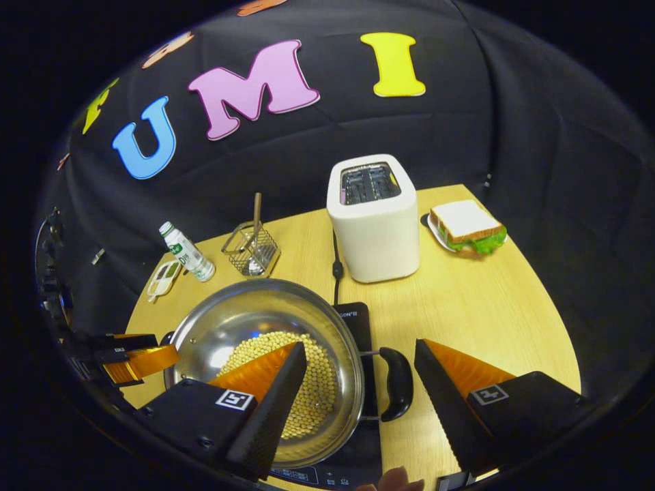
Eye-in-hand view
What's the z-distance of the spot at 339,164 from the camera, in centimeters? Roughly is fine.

Around 42 cm.

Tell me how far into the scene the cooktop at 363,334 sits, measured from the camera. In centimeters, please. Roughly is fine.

25 cm or so.

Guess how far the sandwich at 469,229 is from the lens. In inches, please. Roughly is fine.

The depth is 12 in.

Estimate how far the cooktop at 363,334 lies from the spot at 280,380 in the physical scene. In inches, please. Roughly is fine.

My estimate is 7 in.

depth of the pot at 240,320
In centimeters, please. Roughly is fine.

It's roughly 28 cm from the lens.

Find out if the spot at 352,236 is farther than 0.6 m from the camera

nope

